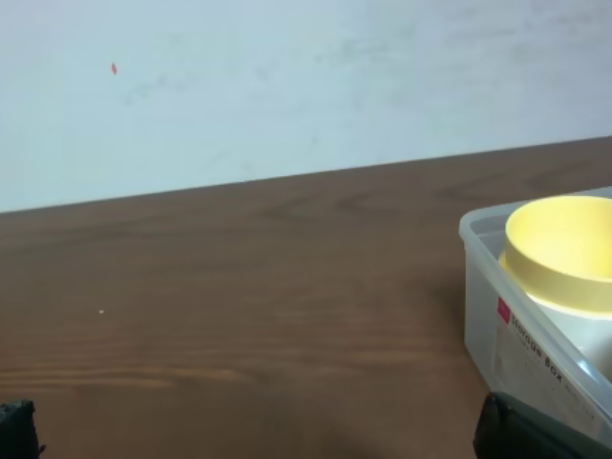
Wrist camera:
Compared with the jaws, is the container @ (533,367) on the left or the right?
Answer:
right
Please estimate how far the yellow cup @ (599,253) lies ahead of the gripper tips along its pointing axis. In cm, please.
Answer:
about 15.3 centimeters
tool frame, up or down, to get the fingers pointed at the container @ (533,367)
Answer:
down
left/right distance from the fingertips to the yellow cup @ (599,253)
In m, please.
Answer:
right: 0.187 meters
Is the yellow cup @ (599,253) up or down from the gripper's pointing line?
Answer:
down
